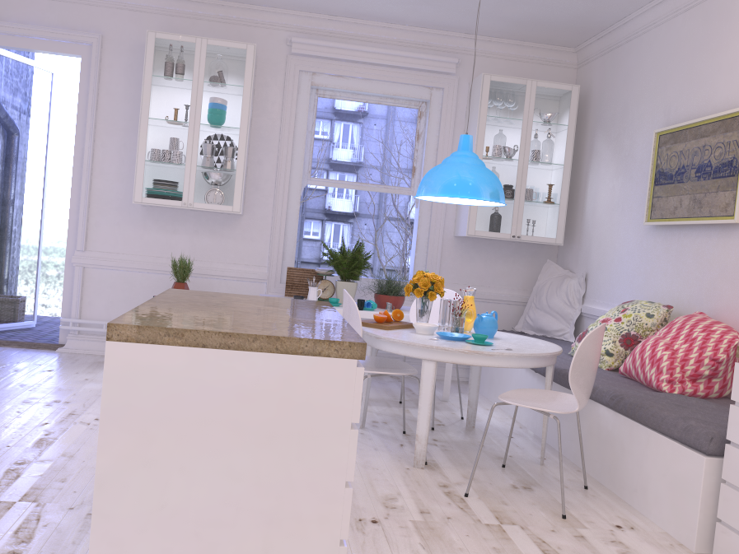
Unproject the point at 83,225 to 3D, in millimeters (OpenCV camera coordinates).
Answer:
(-2297, -417, 5831)

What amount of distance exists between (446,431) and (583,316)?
6.27 ft

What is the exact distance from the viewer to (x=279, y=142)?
6.02 meters

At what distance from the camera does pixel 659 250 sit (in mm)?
4784

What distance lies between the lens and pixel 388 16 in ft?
19.2

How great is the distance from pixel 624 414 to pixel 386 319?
139 centimetres

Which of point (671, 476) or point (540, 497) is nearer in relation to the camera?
point (671, 476)

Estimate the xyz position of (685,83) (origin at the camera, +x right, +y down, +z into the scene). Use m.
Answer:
(2.00, -1.22, 4.65)

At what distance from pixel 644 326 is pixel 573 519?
161cm

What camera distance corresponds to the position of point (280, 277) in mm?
6138

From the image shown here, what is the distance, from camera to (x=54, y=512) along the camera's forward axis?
106 inches

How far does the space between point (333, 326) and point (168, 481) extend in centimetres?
65

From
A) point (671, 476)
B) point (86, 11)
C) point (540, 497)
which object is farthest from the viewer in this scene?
point (86, 11)

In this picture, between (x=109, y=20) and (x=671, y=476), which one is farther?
(x=109, y=20)

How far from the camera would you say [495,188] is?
14.1ft

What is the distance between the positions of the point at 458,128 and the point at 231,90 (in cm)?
194

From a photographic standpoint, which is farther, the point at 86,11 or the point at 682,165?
the point at 86,11

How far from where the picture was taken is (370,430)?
171 inches

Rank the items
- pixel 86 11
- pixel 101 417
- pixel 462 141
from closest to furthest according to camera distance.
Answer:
1. pixel 101 417
2. pixel 462 141
3. pixel 86 11

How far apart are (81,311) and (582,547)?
4.45 meters

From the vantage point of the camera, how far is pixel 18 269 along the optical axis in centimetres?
656

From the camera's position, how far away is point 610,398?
3.66 meters

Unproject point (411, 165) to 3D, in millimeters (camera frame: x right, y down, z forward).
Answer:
(365, -974, 6349)
